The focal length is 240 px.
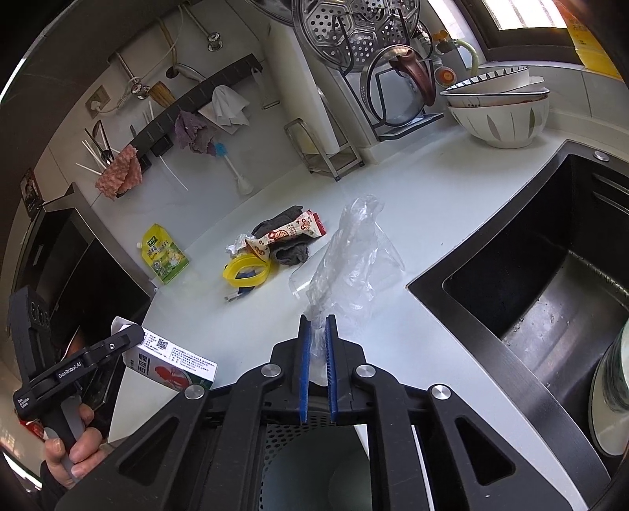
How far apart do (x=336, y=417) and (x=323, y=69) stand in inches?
21.44

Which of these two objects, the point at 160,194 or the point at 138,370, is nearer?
the point at 138,370

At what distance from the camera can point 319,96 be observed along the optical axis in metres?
0.38

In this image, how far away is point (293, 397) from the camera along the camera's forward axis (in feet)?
0.22

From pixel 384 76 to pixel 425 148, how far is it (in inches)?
7.01

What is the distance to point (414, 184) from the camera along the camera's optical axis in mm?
337

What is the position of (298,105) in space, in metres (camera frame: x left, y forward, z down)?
(0.037, 0.450, -0.363)

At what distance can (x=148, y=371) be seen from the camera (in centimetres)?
18.5

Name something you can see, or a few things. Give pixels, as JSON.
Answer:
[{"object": "black sink", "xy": [550, 283]}, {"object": "clear plastic bag", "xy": [350, 267]}]

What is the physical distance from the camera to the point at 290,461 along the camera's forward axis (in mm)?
298

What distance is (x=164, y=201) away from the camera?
0.63 meters

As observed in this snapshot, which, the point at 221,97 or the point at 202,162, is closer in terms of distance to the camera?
the point at 221,97

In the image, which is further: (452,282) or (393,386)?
(452,282)

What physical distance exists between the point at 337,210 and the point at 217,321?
0.27m

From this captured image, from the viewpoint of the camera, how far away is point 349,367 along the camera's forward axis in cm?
8.2

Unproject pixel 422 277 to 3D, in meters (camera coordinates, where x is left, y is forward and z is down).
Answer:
(-0.098, 0.209, 0.009)

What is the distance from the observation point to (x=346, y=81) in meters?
0.38

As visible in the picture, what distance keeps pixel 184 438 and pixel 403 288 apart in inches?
8.03
